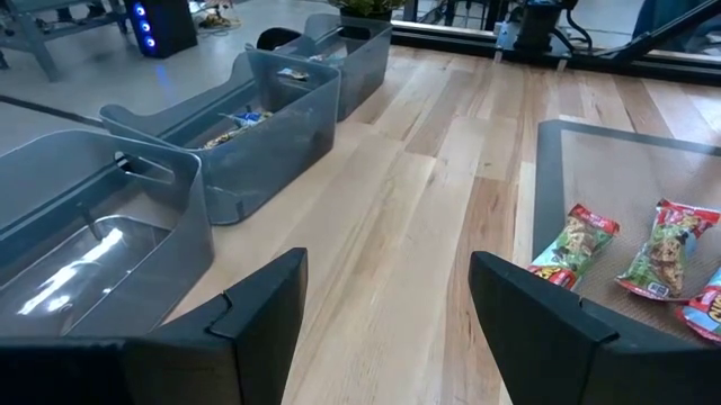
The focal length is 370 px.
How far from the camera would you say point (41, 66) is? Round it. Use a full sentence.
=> The scene depth at point (41, 66) is 286cm.
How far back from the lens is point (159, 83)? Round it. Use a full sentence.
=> The camera sees point (159, 83) at a depth of 270cm.
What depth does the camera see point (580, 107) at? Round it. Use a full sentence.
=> Point (580, 107) has a depth from the camera of 52cm.
